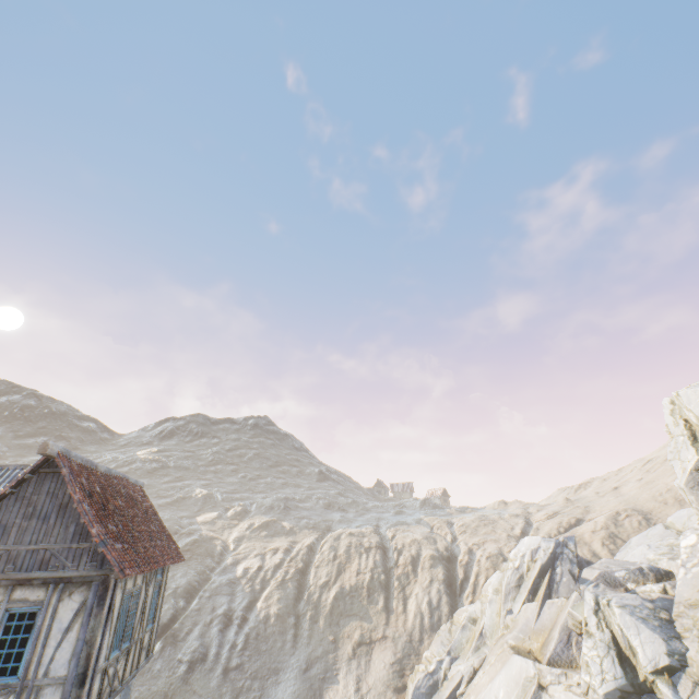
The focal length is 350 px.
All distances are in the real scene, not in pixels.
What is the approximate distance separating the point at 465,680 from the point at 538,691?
5980 millimetres

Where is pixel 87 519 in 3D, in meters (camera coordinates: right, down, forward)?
(-6.66, 4.32, 8.90)

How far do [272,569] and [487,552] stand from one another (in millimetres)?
24531

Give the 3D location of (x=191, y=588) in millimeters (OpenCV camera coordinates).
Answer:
(-16299, 24645, 36094)

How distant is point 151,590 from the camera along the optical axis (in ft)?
39.5

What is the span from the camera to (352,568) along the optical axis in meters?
39.8

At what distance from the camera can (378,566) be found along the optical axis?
39.8m

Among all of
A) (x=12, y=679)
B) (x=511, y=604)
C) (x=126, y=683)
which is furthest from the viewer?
(x=511, y=604)

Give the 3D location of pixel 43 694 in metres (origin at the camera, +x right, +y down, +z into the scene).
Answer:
(-6.70, 7.54, 7.65)

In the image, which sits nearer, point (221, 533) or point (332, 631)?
point (332, 631)

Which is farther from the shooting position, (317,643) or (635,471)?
(635,471)

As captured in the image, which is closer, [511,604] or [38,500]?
[38,500]

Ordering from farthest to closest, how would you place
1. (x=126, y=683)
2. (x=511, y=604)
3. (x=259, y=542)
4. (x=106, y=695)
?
1. (x=259, y=542)
2. (x=511, y=604)
3. (x=126, y=683)
4. (x=106, y=695)

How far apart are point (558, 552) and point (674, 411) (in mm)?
13071

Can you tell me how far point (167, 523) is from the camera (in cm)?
5066

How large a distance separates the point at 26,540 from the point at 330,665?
2869 cm

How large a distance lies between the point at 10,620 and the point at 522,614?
2817cm

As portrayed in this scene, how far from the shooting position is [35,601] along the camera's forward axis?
8.30 meters

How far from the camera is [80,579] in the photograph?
339 inches

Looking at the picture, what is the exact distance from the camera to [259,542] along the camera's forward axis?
48250mm

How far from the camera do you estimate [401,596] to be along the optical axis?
34.8m

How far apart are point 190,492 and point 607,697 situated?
6565 centimetres

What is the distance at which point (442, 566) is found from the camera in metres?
38.4
